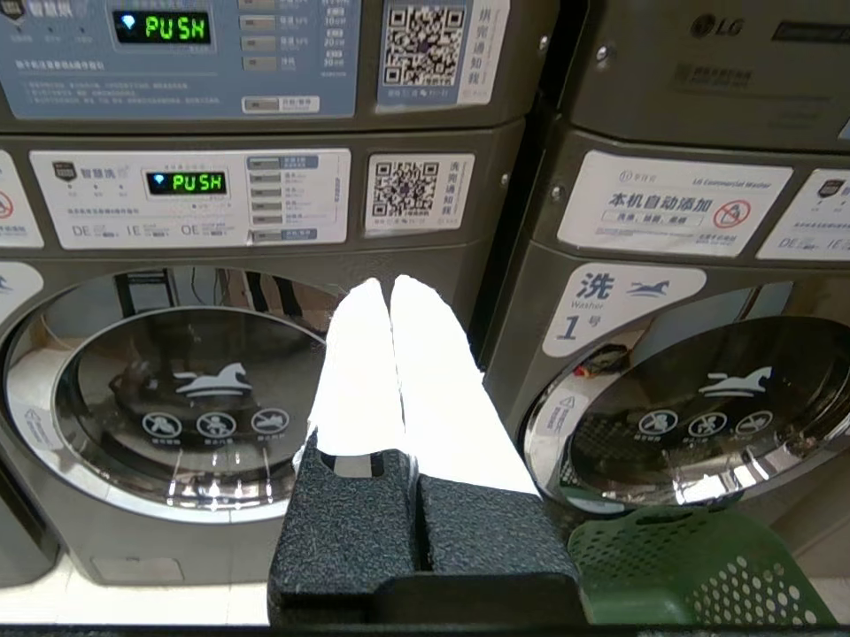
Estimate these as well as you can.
(1) Distance of the green perforated laundry basket located at column 678, row 564 relative to the white tag located at column 667, row 206? Answer in millimetres.
Solution: Estimated: 896 mm.
(2) Let me know the depth of the green perforated laundry basket. Answer in millimetres.
Solution: 1133 mm.
(3) Longest visible extent of the white tag located at column 667, row 206? Answer in millimetres.
Solution: Roughly 190 mm at its longest.
